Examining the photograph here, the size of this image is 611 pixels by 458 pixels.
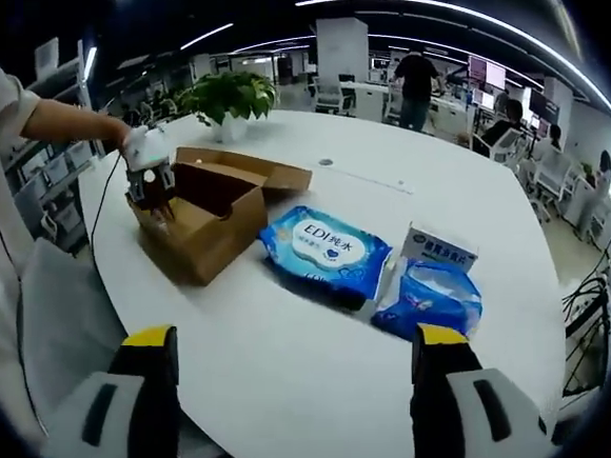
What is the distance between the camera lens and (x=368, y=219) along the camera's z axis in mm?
407

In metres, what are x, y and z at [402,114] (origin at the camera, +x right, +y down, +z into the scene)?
(1.251, -1.452, 2.352)

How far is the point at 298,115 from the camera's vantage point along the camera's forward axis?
108.4 cm

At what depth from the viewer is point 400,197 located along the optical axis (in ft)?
1.521

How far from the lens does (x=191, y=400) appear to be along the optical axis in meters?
0.172

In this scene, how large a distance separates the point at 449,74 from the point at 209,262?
618.9cm

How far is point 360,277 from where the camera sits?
0.264 metres

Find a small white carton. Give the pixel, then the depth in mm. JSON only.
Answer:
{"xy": [440, 246], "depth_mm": 276}

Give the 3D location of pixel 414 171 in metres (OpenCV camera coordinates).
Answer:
(0.313, -0.165, 0.565)

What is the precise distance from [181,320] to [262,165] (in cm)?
39.3

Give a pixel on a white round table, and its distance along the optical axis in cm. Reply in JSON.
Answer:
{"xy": [303, 404], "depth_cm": 18.0}

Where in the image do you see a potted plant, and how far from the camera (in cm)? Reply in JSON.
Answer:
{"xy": [232, 94], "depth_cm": 65.1}

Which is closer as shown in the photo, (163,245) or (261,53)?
(163,245)

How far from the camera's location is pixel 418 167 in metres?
0.583

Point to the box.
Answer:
(203, 220)

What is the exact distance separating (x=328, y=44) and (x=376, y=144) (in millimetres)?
5456

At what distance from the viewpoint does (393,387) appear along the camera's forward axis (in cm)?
18.7

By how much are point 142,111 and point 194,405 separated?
6.920m

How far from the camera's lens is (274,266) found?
32.9cm

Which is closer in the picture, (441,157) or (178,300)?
(178,300)
